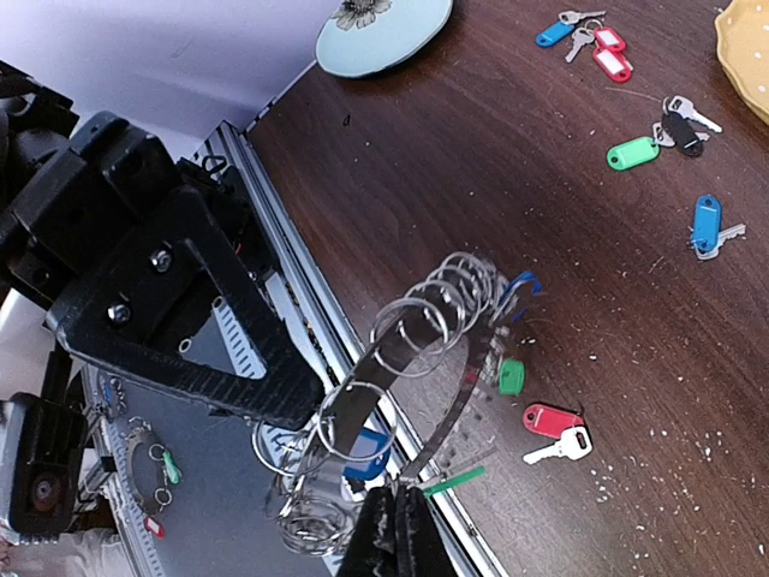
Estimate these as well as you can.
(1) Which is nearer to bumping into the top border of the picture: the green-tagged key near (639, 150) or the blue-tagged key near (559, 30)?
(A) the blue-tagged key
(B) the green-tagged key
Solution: A
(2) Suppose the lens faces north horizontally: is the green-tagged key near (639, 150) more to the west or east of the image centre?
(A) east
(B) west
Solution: A
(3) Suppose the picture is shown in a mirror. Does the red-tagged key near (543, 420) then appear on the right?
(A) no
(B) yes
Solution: A
